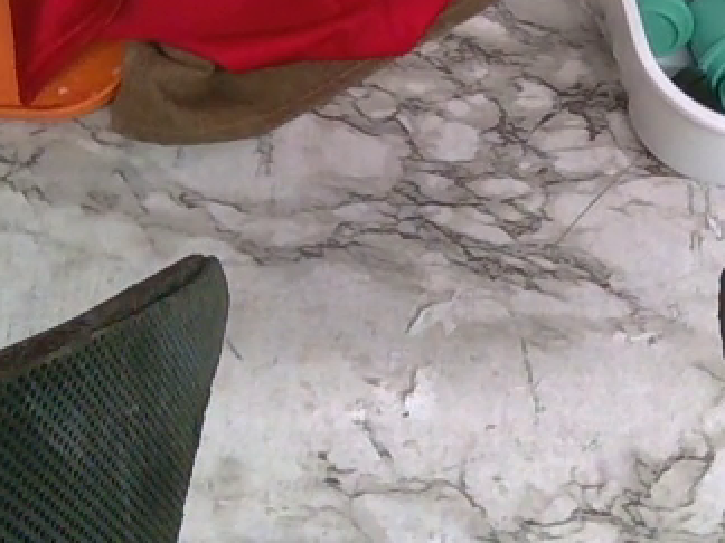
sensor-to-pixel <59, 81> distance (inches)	16
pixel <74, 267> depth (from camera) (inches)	15
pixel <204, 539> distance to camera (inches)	13
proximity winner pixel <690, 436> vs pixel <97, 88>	pixel <690, 436>
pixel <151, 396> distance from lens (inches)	5
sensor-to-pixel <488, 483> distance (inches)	13
